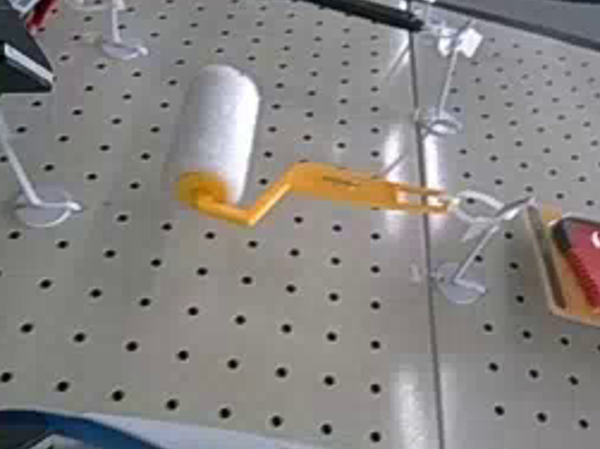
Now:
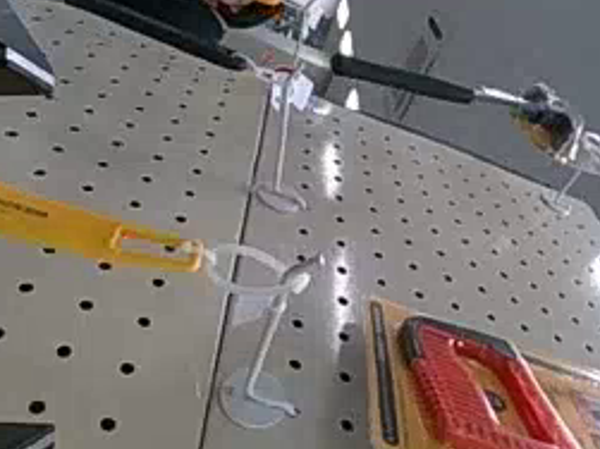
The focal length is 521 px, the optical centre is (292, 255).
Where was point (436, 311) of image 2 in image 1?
[575, 209]
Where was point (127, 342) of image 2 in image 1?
[370, 251]
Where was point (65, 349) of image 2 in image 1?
[336, 260]
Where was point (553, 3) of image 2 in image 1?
out of view
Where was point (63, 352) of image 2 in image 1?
[335, 261]
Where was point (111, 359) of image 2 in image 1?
[364, 264]
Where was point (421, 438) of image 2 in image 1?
[581, 304]
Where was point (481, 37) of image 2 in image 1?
out of view
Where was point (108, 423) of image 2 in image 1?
[375, 305]
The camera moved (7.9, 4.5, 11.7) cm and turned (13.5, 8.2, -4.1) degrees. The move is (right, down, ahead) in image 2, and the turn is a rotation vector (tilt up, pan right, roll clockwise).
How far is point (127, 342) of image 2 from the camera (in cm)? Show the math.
Match in image 1: (370, 251)
Lens distortion: small
With the camera's turn undone = (370, 251) rotated by (-13.5, -8.2, 4.1) degrees = (291, 378)
Disparity in x = 291 - 127 = 164 px
Pixels from centre = 291 - 292 = -1 px
Depth = (focal length * move right - pixels from centre * move ahead) / disparity = (521 * 7.9 - (-1) * 11.7) / 164 = (4115.9 - (-11.7)) / 164 = 4127.6 / 164 = 25.2 cm
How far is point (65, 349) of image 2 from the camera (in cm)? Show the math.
Match in image 1: (336, 260)
Lens distortion: small
With the camera's turn undone = (336, 260) rotated by (-13.5, -8.2, 4.1) degrees = (256, 386)
Disparity in x = 256 - 65 = 191 px
Pixels from centre = 256 - 292 = -36 px
Depth = (focal length * move right - pixels from centre * move ahead) / disparity = (521 * 7.9 - (-36) * 11.7) / 191 = (4115.9 - (-421.2)) / 191 = 4537.1 / 191 = 23.8 cm
